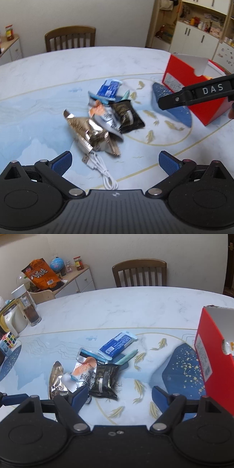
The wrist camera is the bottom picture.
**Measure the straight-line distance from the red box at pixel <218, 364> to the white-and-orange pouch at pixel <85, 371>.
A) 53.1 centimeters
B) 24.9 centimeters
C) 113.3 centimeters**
B)

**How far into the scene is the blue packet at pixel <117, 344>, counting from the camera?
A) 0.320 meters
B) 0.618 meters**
A)

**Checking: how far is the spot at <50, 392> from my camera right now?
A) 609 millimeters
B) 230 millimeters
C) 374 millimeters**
B)

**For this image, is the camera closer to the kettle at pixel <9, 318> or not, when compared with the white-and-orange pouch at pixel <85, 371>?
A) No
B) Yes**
A)

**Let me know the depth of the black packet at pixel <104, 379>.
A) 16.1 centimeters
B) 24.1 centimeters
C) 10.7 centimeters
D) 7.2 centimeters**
B)

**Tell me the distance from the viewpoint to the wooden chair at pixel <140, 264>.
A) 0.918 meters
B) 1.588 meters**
A)

